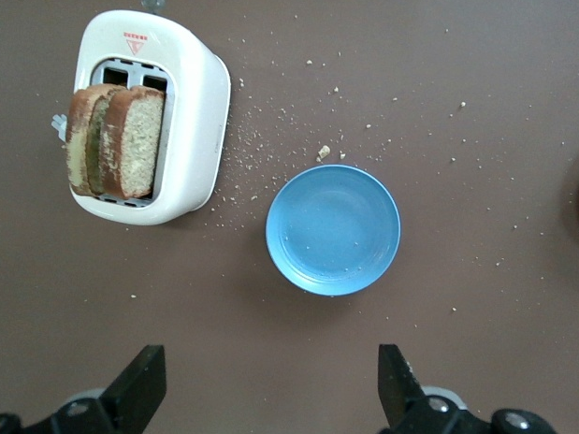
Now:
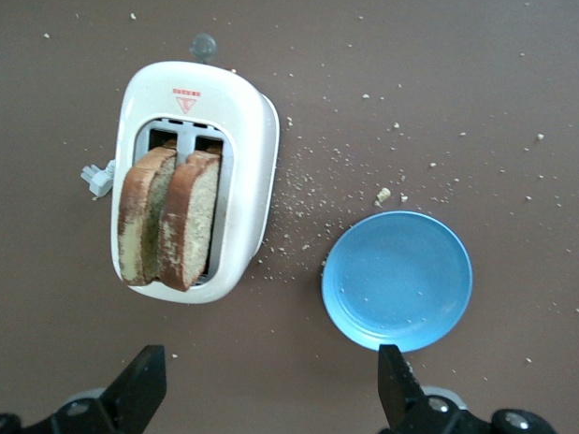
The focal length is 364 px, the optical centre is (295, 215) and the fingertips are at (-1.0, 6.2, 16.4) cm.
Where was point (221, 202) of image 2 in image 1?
[164, 134]
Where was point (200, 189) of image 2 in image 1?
[140, 113]
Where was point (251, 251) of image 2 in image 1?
[194, 184]
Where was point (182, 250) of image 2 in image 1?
[120, 158]
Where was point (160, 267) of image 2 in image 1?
[101, 172]
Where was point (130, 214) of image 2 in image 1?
[76, 124]
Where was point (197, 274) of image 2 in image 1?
[140, 193]
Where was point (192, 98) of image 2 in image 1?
[140, 41]
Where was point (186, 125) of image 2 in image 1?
[135, 66]
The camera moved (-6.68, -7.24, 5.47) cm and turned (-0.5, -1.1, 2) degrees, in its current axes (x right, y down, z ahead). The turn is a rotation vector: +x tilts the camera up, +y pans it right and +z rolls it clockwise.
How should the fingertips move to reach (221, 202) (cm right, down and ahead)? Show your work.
In image 1: (164, 134)
Lens distortion: small
Corrected for the turn = (164, 134) rotated by (0.5, 1.1, -2) degrees = (169, 136)
Parallax in y = 136 − 202 = -66 px
Pixels from centre = 136 − 215 = -79 px
Depth = (focal length × move down − pixels from centre × move ahead) ÷ parallax = (364 × (-7.24) − (-79) × 5.47) ÷ (-66) = (-2635.36 − (-432.13)) ÷ (-66) = -2203.23 ÷ (-66) = 33.4 cm
Right of the camera = (x − centre x) × depth ÷ focal length = (221 − 295) × 33.4 ÷ 364 = -6.8 cm
Down from the camera = (y − centre y) × depth ÷ focal length = (202 − 215) × 33.4 ÷ 364 = -1.2 cm
Offset = (right, down, depth) − fingertips = (-6.8, -1.2, 33.4) − (-1.0, 6.2, 16.4) = (-5.8, -7.4, 17.0) cm
If I closed now, would that point be between the fingertips? no
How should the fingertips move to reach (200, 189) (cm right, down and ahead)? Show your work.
In image 1: (140, 113)
Lens distortion: small
Corrected for the turn = (140, 113) rotated by (0.5, 1.1, -2) degrees = (144, 116)
Parallax in y = 116 − 189 = -73 px
Pixels from centre = 116 − 215 = -99 px
Depth = (focal length × move down − pixels from centre × move ahead) ÷ parallax = (364 × (-7.24) − (-99) × 5.47) ÷ (-73) = (-2635.36 − (-541.53)) ÷ (-73) = -2093.83 ÷ (-73) = 28.7 cm
Right of the camera = (x − centre x) × depth ÷ focal length = (200 − 295) × 28.7 ÷ 364 = -7.5 cm
Down from the camera = (y − centre y) × depth ÷ focal length = (189 − 215) × 28.7 ÷ 364 = -2.0 cm
Offset = (right, down, depth) − fingertips = (-7.5, -2.0, 28.7) − (-1.0, 6.2, 16.4) = (-6.5, -8.2, 12.3) cm
If I closed now, would that point be between the fingertips? no
